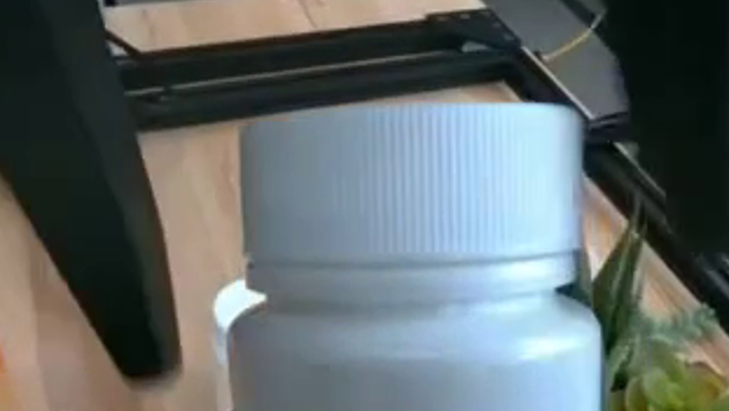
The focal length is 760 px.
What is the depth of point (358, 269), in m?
0.062
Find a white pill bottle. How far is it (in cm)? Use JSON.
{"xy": [414, 353], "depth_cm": 6.0}
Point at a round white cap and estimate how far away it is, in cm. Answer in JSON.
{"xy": [410, 183], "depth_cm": 6.0}
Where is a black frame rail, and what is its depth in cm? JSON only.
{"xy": [202, 85], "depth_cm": 55.6}
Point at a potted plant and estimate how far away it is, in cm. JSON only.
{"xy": [674, 405], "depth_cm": 30.6}
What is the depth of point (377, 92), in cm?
57.5
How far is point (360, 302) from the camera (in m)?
0.062
